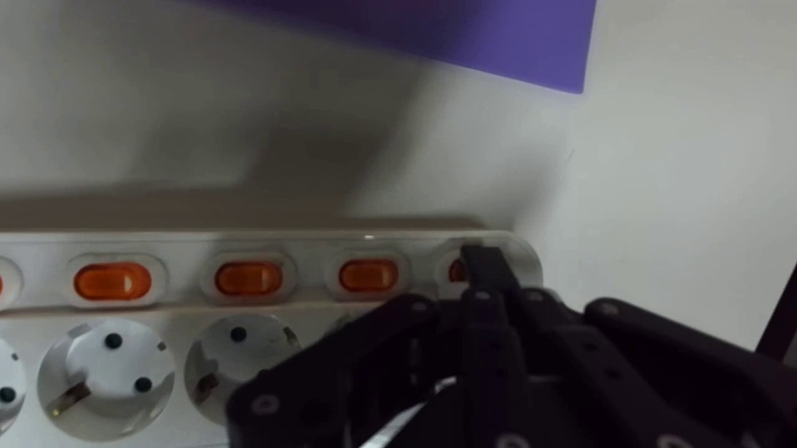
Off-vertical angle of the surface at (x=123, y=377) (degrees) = 87
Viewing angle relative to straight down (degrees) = 13
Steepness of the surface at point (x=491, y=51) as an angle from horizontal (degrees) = 0
